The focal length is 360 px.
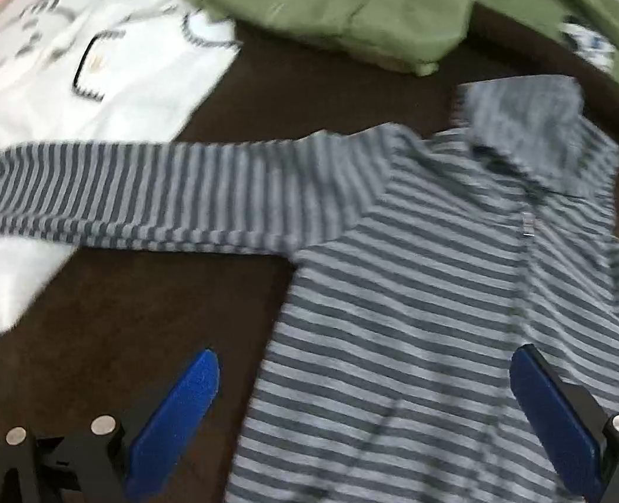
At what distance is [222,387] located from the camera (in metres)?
0.298

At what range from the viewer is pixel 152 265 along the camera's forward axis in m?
0.341

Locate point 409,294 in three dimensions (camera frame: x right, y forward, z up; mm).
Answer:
(93, 328, -41)

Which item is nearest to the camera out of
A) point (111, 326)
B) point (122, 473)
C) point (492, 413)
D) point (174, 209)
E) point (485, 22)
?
point (122, 473)

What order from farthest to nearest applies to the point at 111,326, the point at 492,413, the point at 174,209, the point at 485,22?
the point at 485,22
the point at 174,209
the point at 111,326
the point at 492,413

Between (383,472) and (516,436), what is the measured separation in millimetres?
131

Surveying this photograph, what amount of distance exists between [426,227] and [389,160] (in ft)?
0.288

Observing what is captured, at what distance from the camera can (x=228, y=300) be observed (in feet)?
1.082

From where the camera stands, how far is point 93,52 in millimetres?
394

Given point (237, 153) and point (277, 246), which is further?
point (237, 153)

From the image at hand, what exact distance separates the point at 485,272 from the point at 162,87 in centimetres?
45.2

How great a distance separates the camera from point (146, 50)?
1.397 feet

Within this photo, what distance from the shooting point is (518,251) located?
338 mm

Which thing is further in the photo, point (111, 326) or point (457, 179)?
point (457, 179)

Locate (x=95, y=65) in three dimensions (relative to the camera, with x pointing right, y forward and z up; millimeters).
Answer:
(-315, 396, 255)

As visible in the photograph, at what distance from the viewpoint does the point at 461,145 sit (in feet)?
1.164

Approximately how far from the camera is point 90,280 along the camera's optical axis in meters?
0.330

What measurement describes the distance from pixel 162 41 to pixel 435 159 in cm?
41.9

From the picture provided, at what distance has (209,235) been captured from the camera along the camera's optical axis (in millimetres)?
340

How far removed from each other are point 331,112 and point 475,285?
0.868 feet

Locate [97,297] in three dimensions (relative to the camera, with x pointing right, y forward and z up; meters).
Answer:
(-0.219, 0.324, -0.047)

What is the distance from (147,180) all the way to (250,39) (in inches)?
10.81

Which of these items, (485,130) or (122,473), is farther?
(485,130)
